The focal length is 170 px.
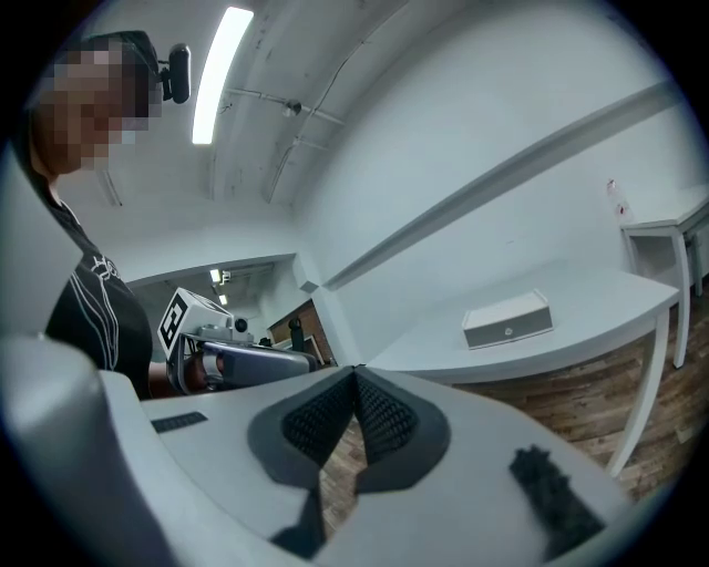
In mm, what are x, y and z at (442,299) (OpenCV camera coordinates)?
(726, 159, 1299)

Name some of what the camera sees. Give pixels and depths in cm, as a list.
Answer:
- box (507, 319): 31.9 cm

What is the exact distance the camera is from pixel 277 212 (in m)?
2.35

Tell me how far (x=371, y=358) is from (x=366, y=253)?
1.35 m

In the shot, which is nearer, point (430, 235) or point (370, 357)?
point (430, 235)

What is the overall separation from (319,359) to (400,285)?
94.40 inches

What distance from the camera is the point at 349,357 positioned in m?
2.15

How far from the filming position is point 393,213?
1.33m

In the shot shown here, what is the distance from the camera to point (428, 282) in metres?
1.37

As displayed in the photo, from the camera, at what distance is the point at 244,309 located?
4621mm

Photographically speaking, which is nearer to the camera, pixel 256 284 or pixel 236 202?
pixel 236 202

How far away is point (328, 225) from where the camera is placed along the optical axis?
6.434 ft

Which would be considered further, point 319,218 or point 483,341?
point 319,218

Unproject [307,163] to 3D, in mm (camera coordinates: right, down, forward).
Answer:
(-649, -1589, 1953)

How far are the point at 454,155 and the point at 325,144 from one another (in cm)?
158.2

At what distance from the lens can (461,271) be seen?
1157mm

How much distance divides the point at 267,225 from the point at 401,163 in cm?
193.1

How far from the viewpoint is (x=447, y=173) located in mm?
967
